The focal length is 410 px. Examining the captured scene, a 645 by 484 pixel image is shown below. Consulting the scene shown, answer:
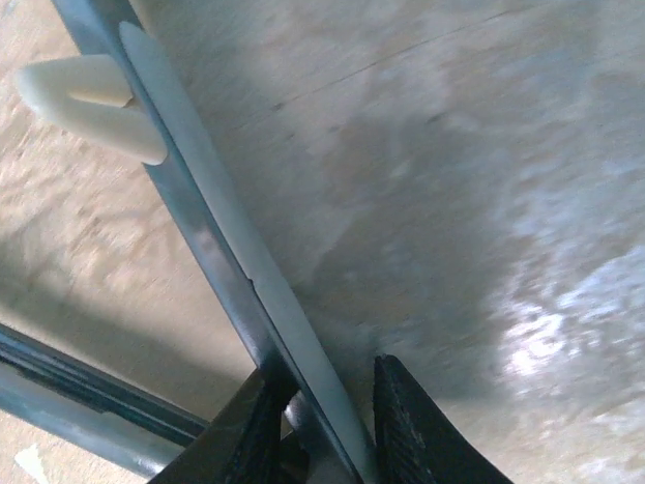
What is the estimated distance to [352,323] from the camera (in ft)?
0.308

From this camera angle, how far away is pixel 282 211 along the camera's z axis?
0.091 meters

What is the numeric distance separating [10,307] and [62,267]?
0.071ft

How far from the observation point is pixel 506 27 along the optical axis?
0.077 metres

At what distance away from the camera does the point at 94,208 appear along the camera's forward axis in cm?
9.9

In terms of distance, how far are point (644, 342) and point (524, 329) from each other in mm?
24

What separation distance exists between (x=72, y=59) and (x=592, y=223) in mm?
105

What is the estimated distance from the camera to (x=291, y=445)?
86 mm

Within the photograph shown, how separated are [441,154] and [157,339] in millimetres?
82

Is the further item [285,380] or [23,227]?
[23,227]

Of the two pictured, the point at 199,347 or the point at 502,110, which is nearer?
the point at 502,110

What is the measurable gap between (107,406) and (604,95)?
0.127m

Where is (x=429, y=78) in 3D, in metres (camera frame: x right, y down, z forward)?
(0.021, -0.033, 0.081)

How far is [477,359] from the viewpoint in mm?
90

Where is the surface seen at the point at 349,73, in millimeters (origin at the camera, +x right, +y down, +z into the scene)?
(6, -35, 83)

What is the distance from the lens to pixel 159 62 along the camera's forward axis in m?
0.081

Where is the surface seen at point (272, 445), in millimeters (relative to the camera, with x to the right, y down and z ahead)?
(-11, 43, 86)

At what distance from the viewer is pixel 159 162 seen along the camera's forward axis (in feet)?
0.259

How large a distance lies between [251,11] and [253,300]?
0.060 meters

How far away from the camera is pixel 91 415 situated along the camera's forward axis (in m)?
0.093

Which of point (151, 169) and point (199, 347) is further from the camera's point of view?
point (199, 347)
